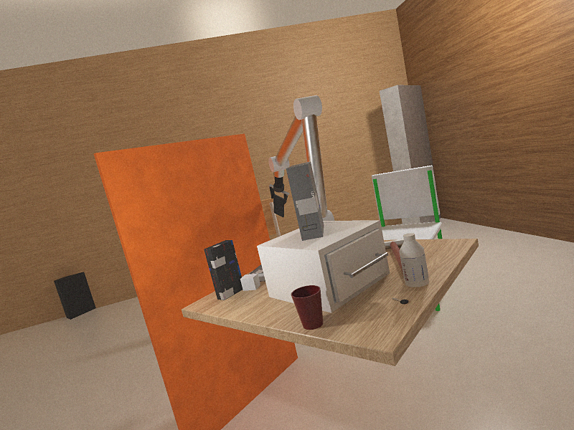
far object the box seen at (306, 201) vs the phone seen at (278, 206): The phone
d(the box seen at (306, 201), pixel (481, 347)): 4 ft
Distance (pixel (538, 324), the cup seen at (308, 306)): 5 ft
larger camera distance the cup seen at (308, 306) or pixel (538, 324): Pixel (538, 324)
